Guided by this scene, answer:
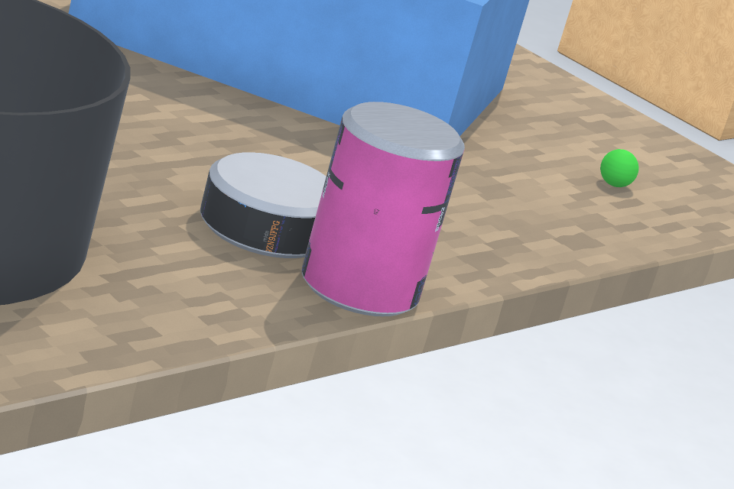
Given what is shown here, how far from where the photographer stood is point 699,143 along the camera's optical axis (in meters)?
3.882

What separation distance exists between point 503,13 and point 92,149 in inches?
19.36

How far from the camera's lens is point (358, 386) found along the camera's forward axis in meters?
2.626

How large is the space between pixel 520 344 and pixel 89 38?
5.815 ft

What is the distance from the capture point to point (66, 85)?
1.172m

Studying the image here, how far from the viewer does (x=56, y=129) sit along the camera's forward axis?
1030mm

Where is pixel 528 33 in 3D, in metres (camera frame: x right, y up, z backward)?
(0.349, 0.456, -4.253)

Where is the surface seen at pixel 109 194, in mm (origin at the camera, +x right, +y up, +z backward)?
(-160, 31, -1229)

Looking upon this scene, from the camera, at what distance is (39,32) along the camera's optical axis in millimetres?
1173

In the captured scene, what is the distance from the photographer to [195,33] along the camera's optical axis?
1447mm

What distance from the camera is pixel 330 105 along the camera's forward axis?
1.434 m

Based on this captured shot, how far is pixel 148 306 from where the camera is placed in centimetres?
110.9

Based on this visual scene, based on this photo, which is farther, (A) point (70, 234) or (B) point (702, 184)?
(B) point (702, 184)

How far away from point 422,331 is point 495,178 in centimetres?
25.5

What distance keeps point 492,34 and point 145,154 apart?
30.3 cm

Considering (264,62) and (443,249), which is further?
(264,62)

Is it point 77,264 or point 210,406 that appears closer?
point 77,264
